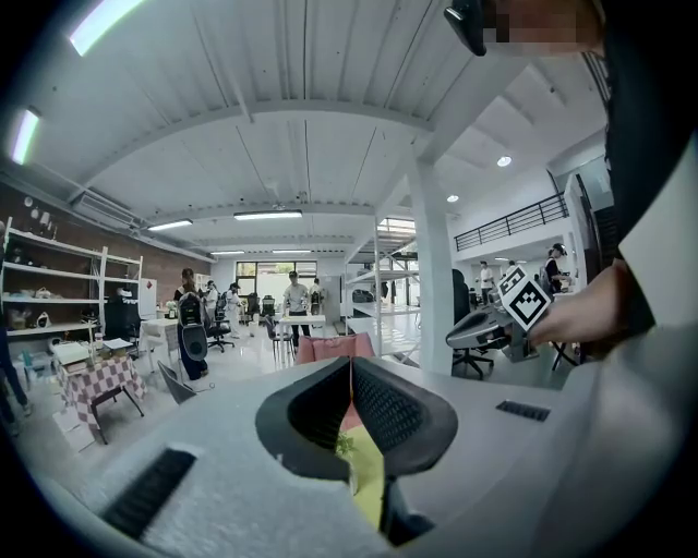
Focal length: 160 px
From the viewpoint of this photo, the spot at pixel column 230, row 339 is 3.55 metres away.
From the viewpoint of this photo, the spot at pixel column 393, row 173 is 2.11 metres away.
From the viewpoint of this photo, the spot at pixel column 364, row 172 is 2.15 metres away.
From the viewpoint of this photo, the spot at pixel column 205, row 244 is 3.97 metres away.
